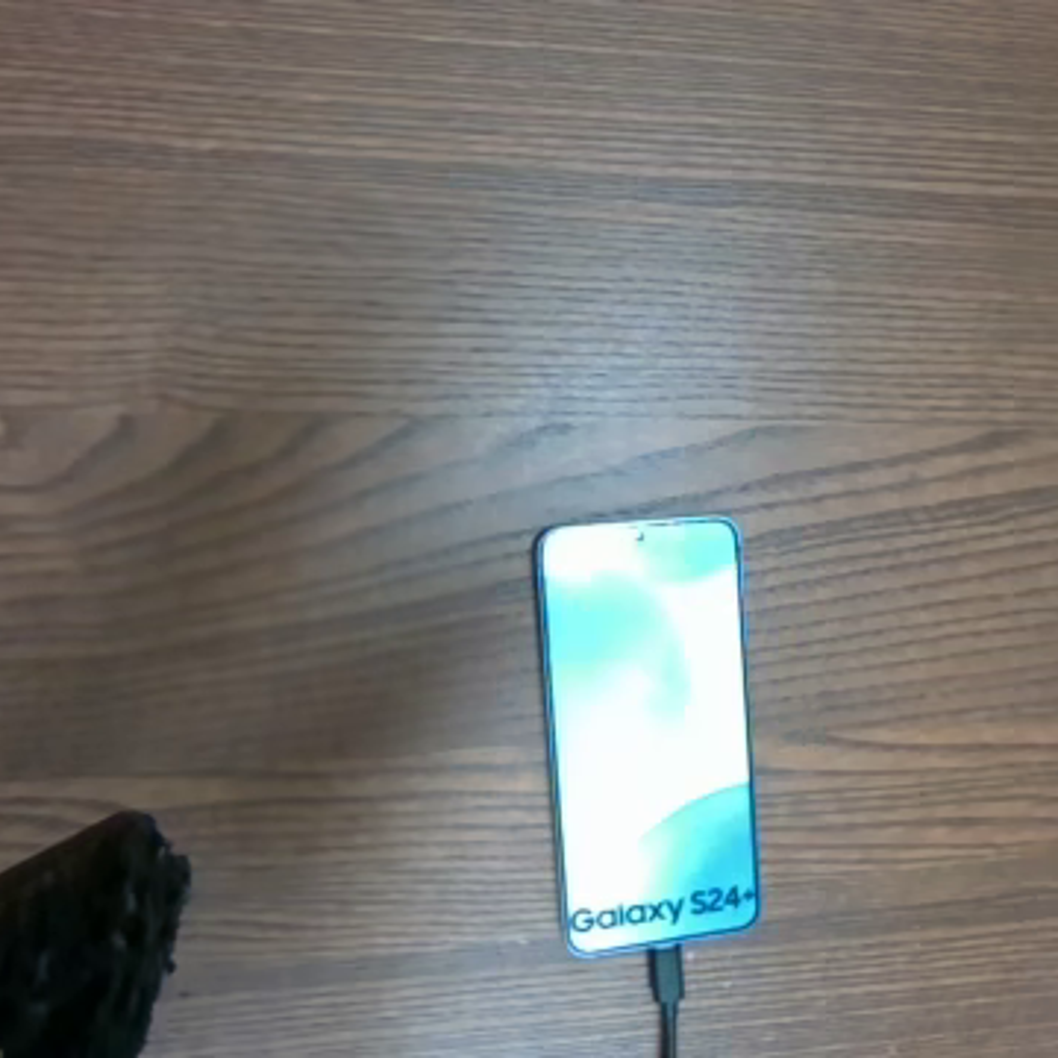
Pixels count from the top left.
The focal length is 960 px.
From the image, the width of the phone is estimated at 73 mm.
